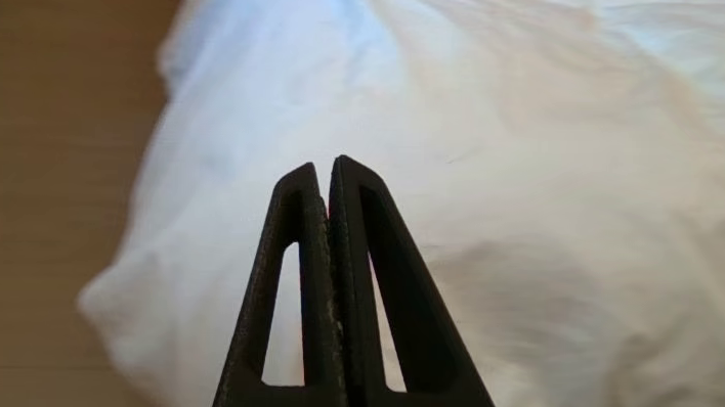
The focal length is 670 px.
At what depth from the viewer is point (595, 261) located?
478 mm

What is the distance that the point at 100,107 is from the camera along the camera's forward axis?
1.472 metres

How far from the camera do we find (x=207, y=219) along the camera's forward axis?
0.530 metres

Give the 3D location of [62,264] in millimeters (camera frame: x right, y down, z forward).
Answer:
(-516, 105, 1083)

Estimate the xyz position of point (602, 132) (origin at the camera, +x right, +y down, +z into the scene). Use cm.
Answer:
(17.8, -5.4, 53.5)

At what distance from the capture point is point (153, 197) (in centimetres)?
62.3

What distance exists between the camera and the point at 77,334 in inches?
38.60

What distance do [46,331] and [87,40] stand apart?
101.3 cm

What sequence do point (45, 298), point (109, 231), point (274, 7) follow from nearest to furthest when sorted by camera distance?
1. point (274, 7)
2. point (45, 298)
3. point (109, 231)

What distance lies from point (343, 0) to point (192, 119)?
0.606 ft

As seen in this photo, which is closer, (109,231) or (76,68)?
(109,231)

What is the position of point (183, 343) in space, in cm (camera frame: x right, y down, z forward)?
(-14.3, 11.2, 51.5)

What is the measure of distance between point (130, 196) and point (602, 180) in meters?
0.975

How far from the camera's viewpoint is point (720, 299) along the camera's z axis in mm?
500

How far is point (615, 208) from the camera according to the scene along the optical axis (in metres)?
0.492

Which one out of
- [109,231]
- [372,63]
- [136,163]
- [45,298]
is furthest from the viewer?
[136,163]

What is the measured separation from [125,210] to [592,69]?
0.903 metres

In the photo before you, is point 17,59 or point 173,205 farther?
point 17,59

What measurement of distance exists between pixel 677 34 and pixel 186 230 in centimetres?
52.6

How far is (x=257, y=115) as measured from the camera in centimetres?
56.3

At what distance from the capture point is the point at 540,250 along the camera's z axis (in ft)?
1.558

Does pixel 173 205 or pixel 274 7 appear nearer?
pixel 173 205

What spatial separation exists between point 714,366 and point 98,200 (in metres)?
1.047
